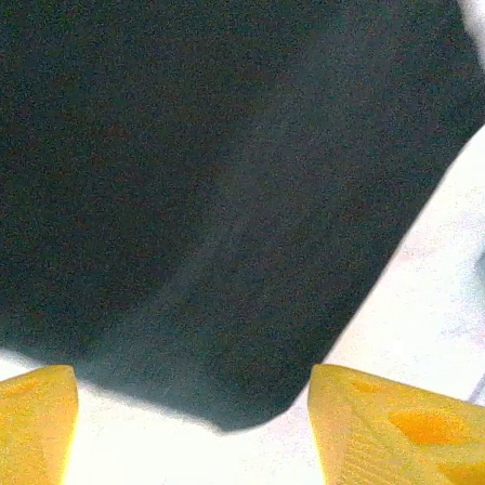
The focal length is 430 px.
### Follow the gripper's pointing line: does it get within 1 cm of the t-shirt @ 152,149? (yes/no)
no

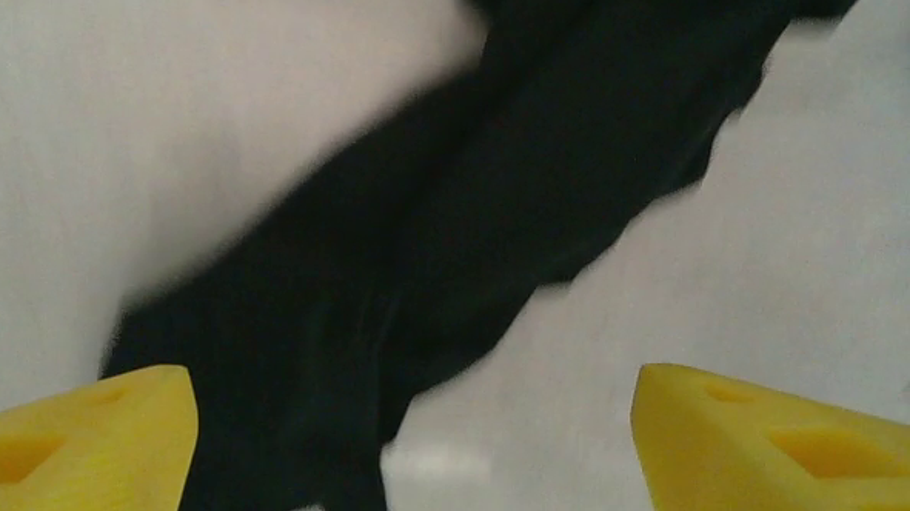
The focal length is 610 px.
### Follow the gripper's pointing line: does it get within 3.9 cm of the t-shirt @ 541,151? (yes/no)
no

